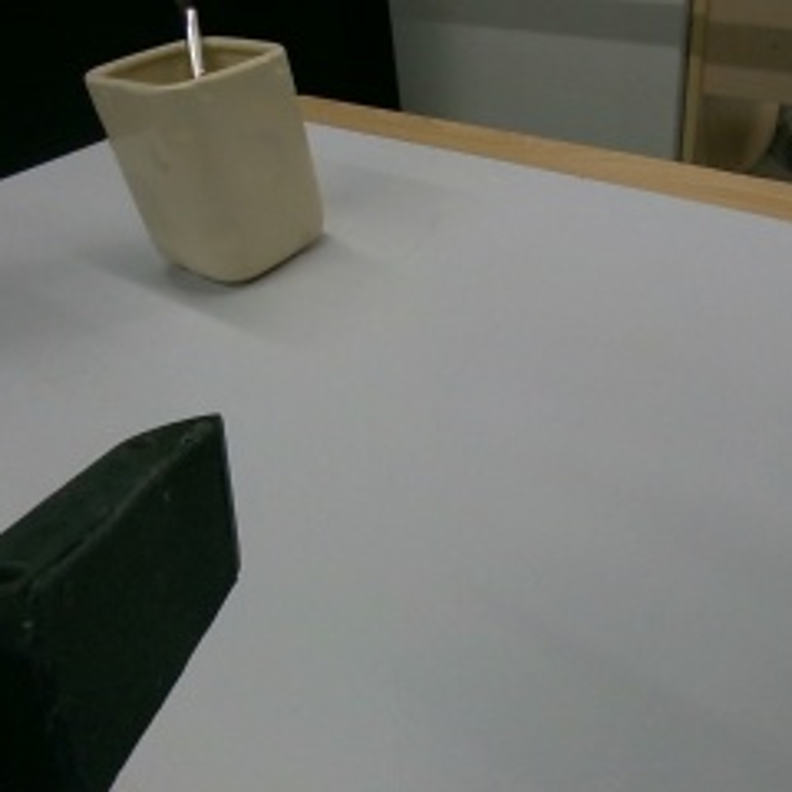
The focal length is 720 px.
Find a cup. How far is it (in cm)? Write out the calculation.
Pixel: (212, 153)
Endpoints: (129, 184), (302, 110)
Size in pixels = √((302 − 129)² + (184 − 110)²) = 188 px
Real size ≈ 9.7 cm
Distance = focal length × real size ÷ size in pixels = 720 × 9.7 ÷ 188 = 37.1 cm
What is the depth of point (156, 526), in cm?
7.3
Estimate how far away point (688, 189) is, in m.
0.480
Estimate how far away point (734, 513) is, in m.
0.245
